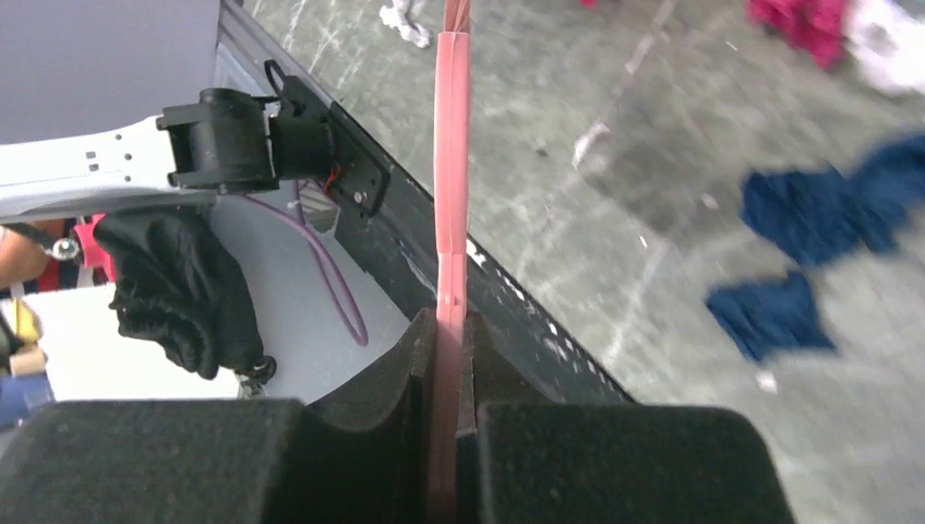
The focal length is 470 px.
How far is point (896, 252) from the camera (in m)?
0.216
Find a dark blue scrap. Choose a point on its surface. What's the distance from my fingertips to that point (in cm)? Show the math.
Where the fingertips would meet: at (452, 319), depth ≈ 14.9 cm
Dark blue scrap: at (766, 311), depth ≈ 24.7 cm
Forward = object depth - fingertip depth = 24.7 - 14.9 = 9.8 cm
Right of the fingertips ≈ 16.1 cm
Down from the fingertips ≈ 0.9 cm
Total distance = sqrt(forward^2 + right^2 + down^2) = sqrt(9.8^2 + 16.1^2 + 0.9^2) = 18.9 cm
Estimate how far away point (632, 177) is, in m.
0.295
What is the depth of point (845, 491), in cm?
24.7
